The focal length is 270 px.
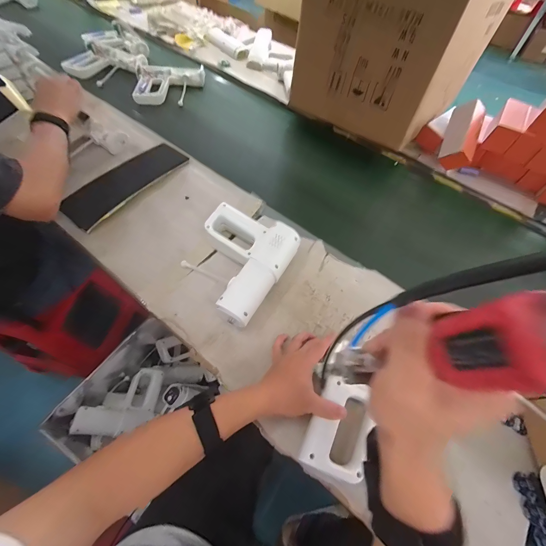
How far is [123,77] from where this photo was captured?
949 millimetres

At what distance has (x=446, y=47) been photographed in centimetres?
56.5

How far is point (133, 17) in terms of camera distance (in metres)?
1.23

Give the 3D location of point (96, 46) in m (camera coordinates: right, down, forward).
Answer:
(-0.673, -0.863, 1.045)

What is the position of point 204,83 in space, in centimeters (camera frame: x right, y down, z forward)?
(-23.7, -65.2, 94.8)

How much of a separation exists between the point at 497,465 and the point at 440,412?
379mm

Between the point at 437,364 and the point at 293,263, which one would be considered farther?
the point at 293,263

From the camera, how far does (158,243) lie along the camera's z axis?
0.59 metres

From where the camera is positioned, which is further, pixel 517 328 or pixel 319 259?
pixel 319 259

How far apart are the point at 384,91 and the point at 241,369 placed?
714mm

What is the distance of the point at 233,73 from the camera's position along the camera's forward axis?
0.99 m

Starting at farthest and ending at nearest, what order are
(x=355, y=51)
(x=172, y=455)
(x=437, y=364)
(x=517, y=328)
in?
(x=355, y=51) → (x=172, y=455) → (x=437, y=364) → (x=517, y=328)

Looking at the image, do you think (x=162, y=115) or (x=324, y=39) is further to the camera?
(x=162, y=115)

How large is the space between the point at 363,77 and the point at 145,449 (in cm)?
85.6

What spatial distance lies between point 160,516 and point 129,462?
0.980ft

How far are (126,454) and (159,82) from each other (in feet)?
3.46

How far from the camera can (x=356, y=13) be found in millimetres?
607

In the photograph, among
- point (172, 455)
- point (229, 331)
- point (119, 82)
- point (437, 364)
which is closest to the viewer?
point (437, 364)

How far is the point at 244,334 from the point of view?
49.2cm

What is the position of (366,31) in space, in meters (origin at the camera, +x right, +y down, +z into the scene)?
(0.211, -0.544, 0.620)

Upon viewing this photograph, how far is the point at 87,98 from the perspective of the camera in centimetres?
75.6

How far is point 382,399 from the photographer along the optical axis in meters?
0.18

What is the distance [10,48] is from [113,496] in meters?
1.14
